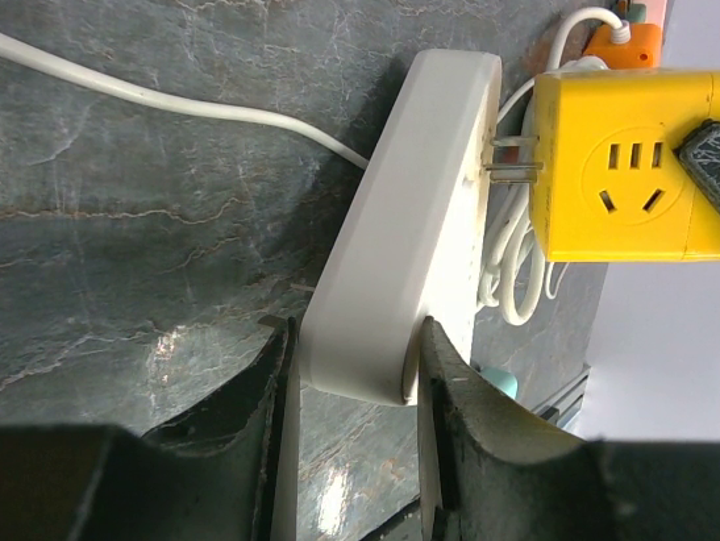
point column 514, row 33 vs point column 465, row 250 nearer camera = point column 465, row 250
z offset point column 204, row 175 from point column 288, row 420 (inches) = 1
3D dist point column 542, row 180 to point column 204, row 175 (inches) = 4
point column 542, row 180 depth value (inches) = 7
point column 404, row 514 observed depth (inches) = 12
point column 461, row 385 distance from viewpoint (inches) = 4
